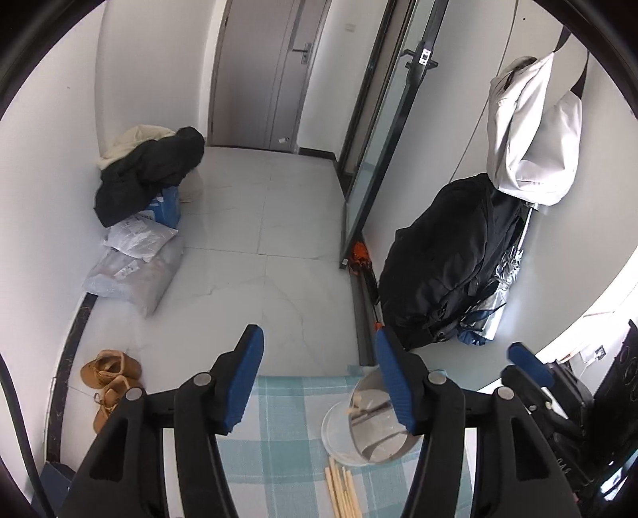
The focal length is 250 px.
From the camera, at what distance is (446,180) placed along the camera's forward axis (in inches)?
25.64

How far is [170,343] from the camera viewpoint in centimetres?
74.6

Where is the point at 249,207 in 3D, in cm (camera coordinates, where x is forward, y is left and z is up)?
(140.1, 41.1, 38.6)

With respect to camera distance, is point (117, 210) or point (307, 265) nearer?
point (117, 210)

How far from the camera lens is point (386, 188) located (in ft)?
3.445

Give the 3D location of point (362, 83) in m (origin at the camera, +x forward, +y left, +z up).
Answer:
(1.486, -0.343, 1.469)

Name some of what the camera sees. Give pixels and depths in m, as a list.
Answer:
- shiny metal holder [374,419]: 0.230 m

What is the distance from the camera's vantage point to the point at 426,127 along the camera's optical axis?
2.379 feet

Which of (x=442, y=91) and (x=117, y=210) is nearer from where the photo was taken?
(x=442, y=91)

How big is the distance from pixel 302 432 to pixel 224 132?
7.931ft

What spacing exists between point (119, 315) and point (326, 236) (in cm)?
111.0

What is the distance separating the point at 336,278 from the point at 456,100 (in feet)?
2.976

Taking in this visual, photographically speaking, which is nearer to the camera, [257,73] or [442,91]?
[442,91]

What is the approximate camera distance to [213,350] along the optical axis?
2.561 feet

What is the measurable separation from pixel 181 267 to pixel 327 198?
1.089 m

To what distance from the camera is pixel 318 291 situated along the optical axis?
1074 millimetres

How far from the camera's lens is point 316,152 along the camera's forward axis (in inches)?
85.87

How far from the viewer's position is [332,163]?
85.46 inches
